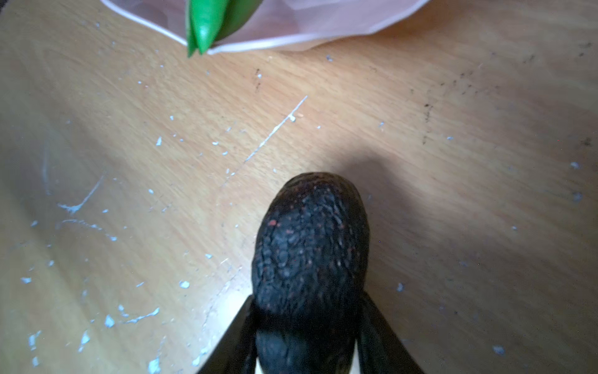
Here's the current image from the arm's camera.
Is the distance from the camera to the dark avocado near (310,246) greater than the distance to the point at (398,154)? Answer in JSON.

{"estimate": false}

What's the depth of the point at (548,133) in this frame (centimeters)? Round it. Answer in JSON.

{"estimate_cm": 10}

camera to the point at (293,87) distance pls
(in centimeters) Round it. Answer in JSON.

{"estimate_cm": 14}

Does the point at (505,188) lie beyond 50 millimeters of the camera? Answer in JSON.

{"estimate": true}

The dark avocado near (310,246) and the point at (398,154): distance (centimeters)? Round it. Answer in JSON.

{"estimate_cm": 8}

